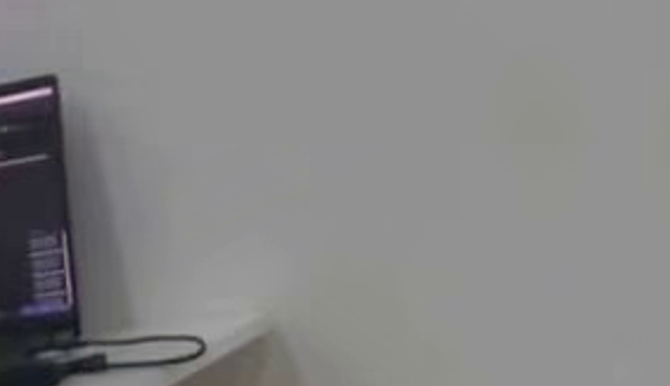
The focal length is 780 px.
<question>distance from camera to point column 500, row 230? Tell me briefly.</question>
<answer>Approximately 0.686 m.</answer>
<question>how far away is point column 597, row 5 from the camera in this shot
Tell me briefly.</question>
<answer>0.651 m from the camera.</answer>
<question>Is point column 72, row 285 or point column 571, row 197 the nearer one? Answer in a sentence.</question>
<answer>That would be point column 571, row 197.</answer>
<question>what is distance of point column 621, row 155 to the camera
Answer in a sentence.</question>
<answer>That's 0.647 m.</answer>
